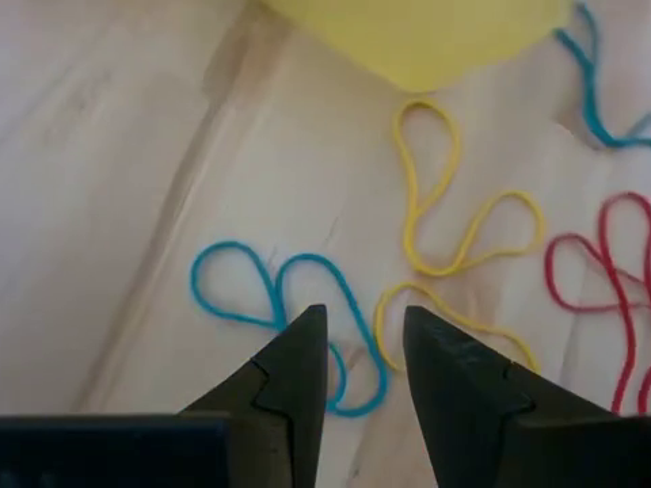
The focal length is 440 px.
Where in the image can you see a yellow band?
[434,176]

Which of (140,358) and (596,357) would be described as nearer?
(140,358)

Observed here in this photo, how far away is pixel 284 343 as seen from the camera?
0.268ft

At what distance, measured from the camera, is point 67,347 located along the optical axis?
14.2 cm

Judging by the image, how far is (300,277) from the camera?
16.9cm

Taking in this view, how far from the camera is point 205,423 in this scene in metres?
0.035

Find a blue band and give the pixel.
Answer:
[229, 258]

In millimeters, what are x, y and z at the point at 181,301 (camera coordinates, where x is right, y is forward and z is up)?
(-51, 155, -20)

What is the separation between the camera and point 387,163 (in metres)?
0.187

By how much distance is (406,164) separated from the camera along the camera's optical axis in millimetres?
190

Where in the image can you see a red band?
(629, 271)

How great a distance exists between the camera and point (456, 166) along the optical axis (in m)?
0.198

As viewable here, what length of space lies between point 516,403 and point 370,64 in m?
0.158

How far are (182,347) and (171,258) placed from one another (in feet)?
0.104

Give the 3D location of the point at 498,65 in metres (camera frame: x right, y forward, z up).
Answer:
(0.084, 0.213, 0.087)

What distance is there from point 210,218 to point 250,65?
6.3 centimetres

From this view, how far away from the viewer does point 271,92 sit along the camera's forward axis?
0.174 metres

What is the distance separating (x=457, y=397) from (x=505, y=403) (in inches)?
0.52

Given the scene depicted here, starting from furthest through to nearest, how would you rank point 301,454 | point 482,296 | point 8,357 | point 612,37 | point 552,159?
point 612,37, point 552,159, point 482,296, point 8,357, point 301,454

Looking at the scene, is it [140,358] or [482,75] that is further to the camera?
[482,75]
